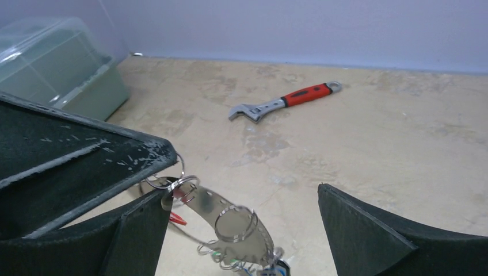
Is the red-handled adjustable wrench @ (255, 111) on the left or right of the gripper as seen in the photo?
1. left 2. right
2. right
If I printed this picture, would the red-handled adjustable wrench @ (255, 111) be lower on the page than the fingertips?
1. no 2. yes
1. no
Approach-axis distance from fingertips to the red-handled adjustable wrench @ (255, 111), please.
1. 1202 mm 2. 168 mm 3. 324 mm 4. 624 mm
3. 324 mm
